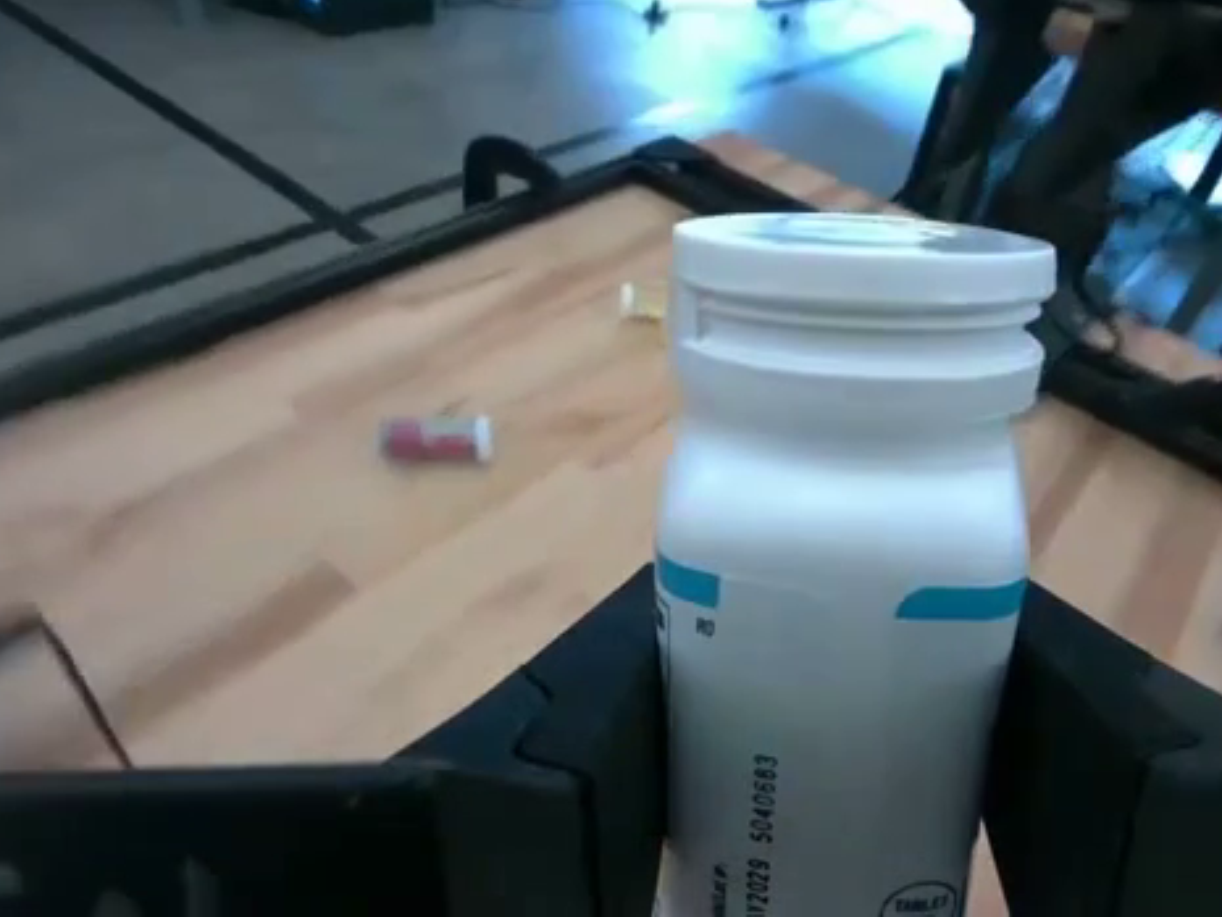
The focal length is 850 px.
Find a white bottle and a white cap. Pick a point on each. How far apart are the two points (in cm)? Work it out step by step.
White bottle: pixel (858, 356), depth ≈ 7.2 cm
White cap: pixel (800, 258), depth ≈ 7.1 cm
Difference in the image plane ≈ 0.9 cm
Depth difference = 7.2 − 7.1 = 0.1 cm
Straight-line distance = √(difference in the image plane² + depth difference²) = √(0.9² + 0.1²) = 0.9 cm
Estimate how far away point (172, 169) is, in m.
2.258
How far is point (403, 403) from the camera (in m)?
0.541
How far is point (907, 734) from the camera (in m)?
0.077
